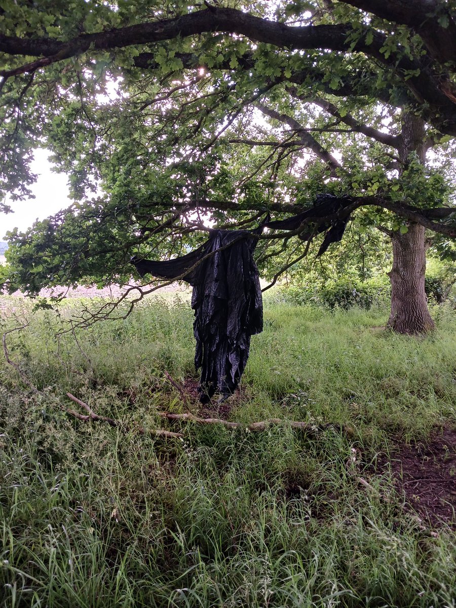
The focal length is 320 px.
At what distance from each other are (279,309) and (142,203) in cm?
654

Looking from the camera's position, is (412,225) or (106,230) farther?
(412,225)

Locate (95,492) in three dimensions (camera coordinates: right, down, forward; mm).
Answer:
(-953, 1353, 2318)

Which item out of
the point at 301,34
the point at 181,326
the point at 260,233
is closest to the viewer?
the point at 301,34

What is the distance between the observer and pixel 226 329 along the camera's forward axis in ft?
11.0

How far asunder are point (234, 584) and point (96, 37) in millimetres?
3384

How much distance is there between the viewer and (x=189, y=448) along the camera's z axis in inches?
113

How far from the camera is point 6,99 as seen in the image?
2.79 metres

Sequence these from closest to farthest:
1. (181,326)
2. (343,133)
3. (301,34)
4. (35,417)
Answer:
(301,34) → (35,417) → (343,133) → (181,326)

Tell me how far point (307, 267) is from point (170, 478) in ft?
13.6

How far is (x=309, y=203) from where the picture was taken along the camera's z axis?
151 inches

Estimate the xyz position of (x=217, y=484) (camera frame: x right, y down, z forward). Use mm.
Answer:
(-85, 1408, 2514)

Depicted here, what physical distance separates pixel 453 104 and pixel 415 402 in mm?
3050

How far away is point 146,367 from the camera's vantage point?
413 centimetres

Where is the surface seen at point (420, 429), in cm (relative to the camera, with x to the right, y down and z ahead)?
(198, 129, 330)

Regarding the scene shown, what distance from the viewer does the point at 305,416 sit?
3.59m

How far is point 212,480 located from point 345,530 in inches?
42.2

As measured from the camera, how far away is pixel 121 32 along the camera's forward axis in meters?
2.08

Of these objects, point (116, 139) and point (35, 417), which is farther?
point (116, 139)

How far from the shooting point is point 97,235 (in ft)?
10.4

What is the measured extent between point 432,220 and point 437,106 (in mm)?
1491

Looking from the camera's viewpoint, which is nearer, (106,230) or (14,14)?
(14,14)

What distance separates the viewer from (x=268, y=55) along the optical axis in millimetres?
2496
